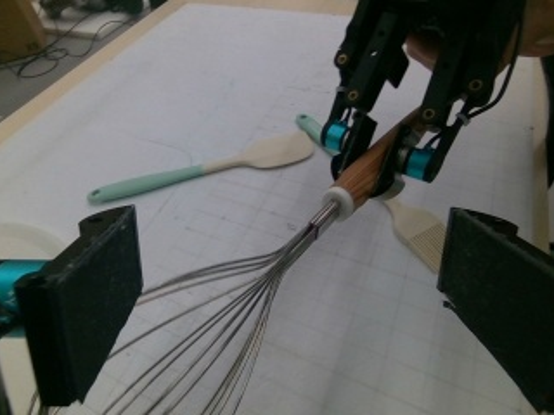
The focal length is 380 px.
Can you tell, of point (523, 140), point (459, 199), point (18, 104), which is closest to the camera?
point (459, 199)

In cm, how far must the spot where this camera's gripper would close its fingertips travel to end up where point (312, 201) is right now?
19.7

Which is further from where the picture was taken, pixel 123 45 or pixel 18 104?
pixel 18 104

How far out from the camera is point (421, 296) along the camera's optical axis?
0.25 meters

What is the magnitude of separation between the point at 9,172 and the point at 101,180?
0.348ft

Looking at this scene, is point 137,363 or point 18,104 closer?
point 137,363

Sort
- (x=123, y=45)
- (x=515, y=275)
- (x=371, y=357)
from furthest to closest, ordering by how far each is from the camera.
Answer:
(x=123, y=45)
(x=371, y=357)
(x=515, y=275)

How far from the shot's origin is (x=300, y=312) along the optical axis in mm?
246

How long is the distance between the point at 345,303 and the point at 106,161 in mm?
262

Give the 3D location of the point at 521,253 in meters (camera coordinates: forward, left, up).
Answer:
(0.075, -0.047, -0.009)

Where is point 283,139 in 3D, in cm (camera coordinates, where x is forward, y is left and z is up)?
(35.9, -0.5, 6.5)

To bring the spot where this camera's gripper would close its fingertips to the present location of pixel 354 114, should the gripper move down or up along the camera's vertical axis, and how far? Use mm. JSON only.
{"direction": "up", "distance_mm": 56}

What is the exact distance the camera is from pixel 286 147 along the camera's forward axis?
0.35m

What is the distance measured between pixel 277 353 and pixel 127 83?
1.243ft

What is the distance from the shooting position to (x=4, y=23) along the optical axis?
1790 millimetres

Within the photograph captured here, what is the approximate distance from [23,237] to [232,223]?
0.17m

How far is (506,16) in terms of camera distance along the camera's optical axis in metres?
0.17

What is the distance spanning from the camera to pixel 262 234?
0.29 meters

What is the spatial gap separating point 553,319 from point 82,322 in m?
0.08

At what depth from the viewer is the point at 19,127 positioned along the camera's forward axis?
0.42 meters

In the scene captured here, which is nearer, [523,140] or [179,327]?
[179,327]

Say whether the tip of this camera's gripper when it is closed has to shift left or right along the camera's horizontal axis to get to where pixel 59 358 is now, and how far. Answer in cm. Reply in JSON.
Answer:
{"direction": "left", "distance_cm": 4.0}

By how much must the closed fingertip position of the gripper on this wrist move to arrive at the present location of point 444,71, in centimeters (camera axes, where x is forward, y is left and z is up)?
(6.4, -7.4, 6.9)

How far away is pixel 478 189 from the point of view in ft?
1.01

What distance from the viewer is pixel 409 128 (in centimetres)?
19.1

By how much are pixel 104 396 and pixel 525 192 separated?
33.3cm

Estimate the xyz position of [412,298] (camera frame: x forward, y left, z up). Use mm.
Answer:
(249, -87, -59)
